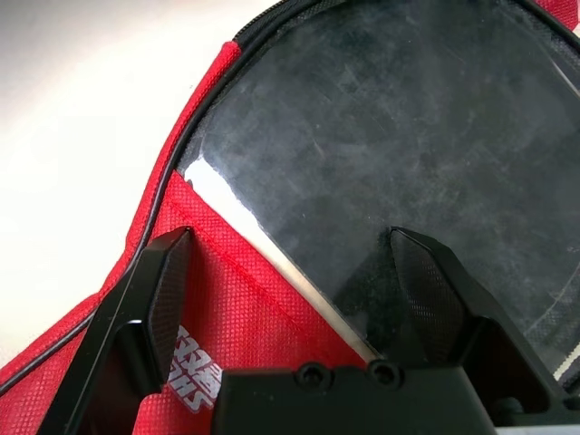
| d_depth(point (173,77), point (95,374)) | 0.076 m |
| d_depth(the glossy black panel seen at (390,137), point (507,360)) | 0.067 m |
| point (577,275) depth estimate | 0.138 m |
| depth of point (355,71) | 0.146 m |
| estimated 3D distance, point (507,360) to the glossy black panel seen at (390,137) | 0.092 m |
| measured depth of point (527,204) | 0.140 m |
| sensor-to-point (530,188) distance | 0.141 m |
